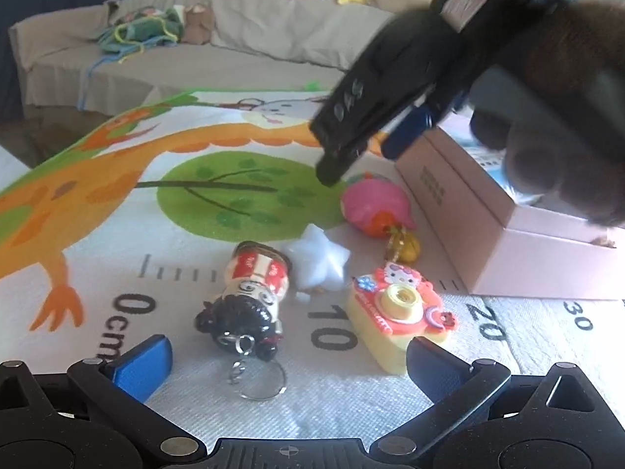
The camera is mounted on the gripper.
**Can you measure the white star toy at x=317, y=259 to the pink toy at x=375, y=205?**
They're about 0.078 meters apart.

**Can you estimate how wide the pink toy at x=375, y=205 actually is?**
I'd say 0.048 meters.

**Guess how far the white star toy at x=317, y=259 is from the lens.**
The camera is 0.183 meters from the white star toy at x=317, y=259.

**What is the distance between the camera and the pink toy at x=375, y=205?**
That's 0.239 meters.

